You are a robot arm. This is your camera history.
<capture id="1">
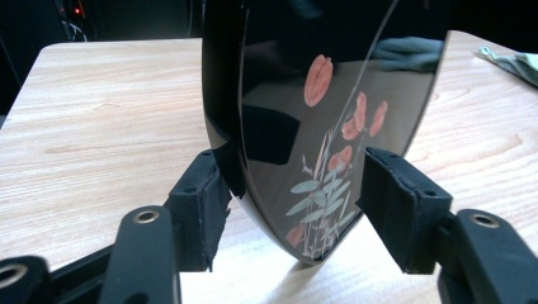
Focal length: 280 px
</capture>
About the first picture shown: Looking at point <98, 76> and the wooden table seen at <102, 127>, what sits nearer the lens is the wooden table seen at <102, 127>.
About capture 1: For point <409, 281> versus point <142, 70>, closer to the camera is point <409, 281>.
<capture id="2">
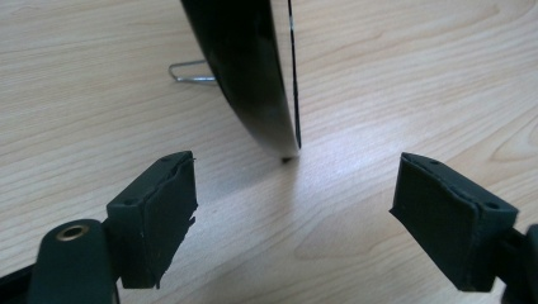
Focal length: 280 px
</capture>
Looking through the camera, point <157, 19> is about 23.3 centimeters away.
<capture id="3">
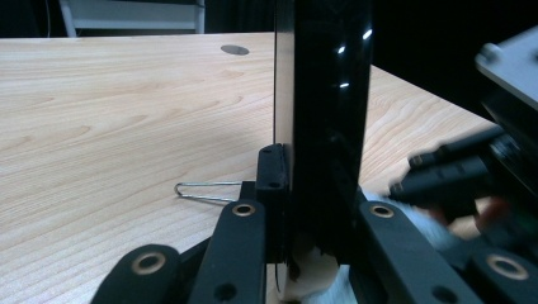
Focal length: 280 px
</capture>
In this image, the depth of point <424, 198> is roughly 15.2 centimeters.
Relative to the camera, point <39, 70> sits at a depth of 30.5 centimeters.
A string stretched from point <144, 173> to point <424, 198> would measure 19.4 centimeters.
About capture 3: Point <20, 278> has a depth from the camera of 14.3 centimeters.
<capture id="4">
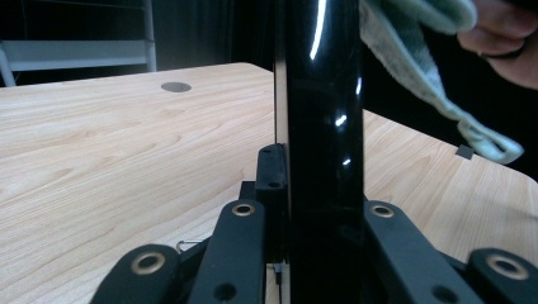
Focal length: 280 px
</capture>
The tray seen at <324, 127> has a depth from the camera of 6.2 centimeters.
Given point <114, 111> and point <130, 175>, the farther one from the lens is point <114, 111>.
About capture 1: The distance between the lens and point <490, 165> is 25.1 centimeters.
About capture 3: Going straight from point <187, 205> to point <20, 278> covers 9.4 centimeters.
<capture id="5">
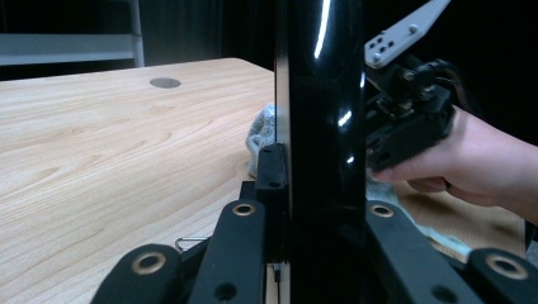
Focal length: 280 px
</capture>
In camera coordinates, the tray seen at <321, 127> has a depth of 6.2 centimeters.
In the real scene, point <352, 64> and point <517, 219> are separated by 36.2 centimeters, point to point.
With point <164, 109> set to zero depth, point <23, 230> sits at -19.0 centimeters.
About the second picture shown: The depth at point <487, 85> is 19.4 centimeters.
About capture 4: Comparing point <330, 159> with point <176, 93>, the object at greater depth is point <176, 93>.
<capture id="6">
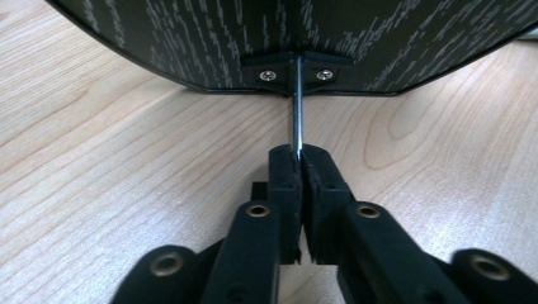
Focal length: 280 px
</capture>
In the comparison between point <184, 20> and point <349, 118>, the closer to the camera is point <184, 20>.
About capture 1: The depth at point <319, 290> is 15.2 centimeters.
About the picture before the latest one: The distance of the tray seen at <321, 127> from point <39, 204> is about 24.6 centimeters.
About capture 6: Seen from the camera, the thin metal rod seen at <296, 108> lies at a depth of 10.0 centimeters.
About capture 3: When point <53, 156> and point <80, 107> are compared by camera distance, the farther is point <80, 107>.
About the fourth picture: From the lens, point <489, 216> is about 29.6 centimeters away.
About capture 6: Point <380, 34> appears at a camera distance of 9.3 centimeters.
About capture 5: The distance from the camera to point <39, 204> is 21.1 centimeters.
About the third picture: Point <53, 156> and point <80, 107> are 7.4 centimeters apart.
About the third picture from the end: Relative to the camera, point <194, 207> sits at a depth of 24.2 centimeters.
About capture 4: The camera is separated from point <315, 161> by 6.2 centimeters.
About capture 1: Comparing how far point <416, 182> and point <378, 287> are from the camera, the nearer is point <416, 182>.
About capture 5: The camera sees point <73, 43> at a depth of 149.9 centimeters.
